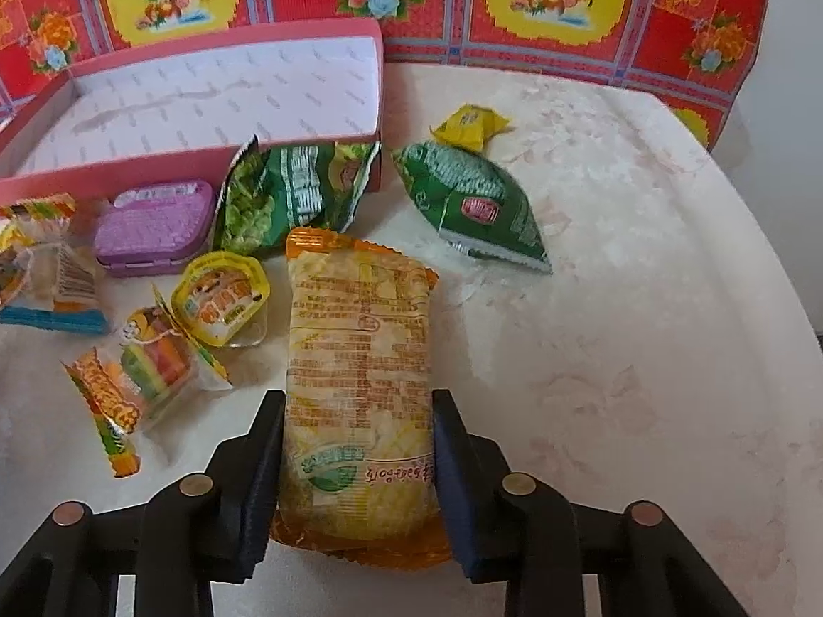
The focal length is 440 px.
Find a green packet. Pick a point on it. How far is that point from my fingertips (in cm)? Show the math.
Where the fingertips would meet: at (364, 409), depth ≈ 12.9 cm
Green packet: at (475, 205), depth ≈ 14.4 cm
Forward = object depth - fingertip depth = 14.4 - 12.9 = 1.5 cm
Right of the fingertips ≈ 3.8 cm
Down from the fingertips ≈ -6.5 cm
Straight-line distance = √(forward² + right² + down²) = √(1.5² + 3.8² + (-6.5)²) = 7.7 cm
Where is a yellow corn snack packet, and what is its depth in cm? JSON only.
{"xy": [357, 465], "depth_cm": 9.3}
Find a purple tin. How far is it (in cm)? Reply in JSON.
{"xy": [152, 231], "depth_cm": 16.9}
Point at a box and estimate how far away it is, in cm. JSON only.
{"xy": [160, 112], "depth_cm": 25.9}
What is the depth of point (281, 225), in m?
0.162
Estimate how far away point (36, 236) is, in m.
0.159
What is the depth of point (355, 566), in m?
0.105
